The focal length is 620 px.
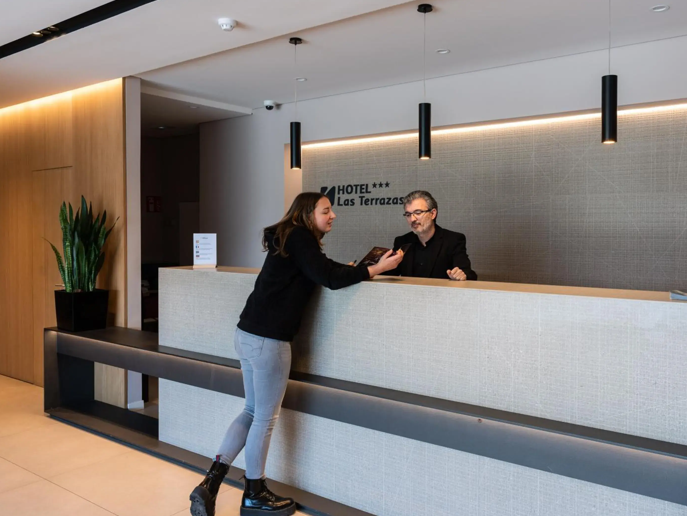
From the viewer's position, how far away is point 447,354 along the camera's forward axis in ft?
9.07

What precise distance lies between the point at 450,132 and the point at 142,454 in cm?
353

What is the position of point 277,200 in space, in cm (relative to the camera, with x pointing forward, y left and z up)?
(668, 72, 62)

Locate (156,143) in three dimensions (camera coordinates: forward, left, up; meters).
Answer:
(9.23, 2.77, 1.70)

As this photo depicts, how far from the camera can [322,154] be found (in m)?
6.37

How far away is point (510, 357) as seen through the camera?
258 centimetres

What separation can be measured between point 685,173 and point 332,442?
3079 mm

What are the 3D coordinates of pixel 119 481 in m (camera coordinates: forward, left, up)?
(3.65, 1.32, -1.32)

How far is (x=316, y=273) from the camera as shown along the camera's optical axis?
2.89 metres

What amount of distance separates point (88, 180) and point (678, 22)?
15.5 feet

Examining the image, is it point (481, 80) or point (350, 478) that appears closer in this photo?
point (350, 478)

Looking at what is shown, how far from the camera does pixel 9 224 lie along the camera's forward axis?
21.2 feet

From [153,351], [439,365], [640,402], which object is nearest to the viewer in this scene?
[640,402]

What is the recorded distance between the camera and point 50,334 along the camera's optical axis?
200 inches

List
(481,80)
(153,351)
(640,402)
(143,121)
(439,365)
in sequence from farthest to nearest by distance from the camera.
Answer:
(143,121)
(481,80)
(153,351)
(439,365)
(640,402)

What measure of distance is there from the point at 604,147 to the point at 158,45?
3289mm

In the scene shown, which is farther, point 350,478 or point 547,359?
point 350,478

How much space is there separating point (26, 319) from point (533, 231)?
497cm

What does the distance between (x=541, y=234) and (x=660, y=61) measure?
147cm

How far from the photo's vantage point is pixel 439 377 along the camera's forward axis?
2.80 m

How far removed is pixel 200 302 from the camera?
3.88 metres

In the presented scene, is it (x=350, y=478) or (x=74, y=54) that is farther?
(x=74, y=54)

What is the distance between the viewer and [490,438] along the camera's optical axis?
2.51 meters
